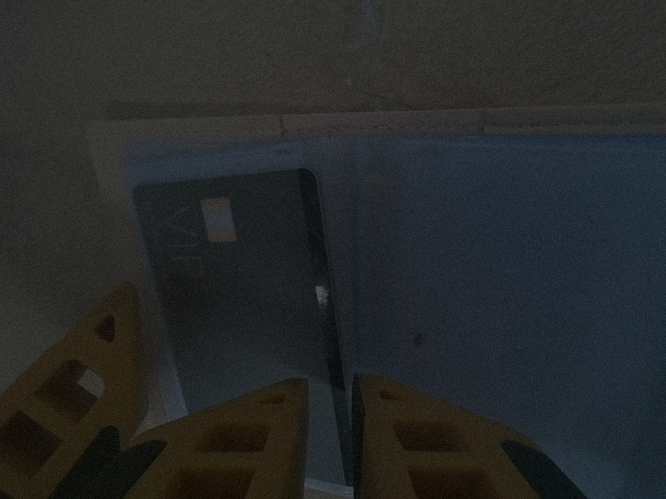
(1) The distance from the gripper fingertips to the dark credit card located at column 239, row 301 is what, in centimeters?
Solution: around 3.4 cm
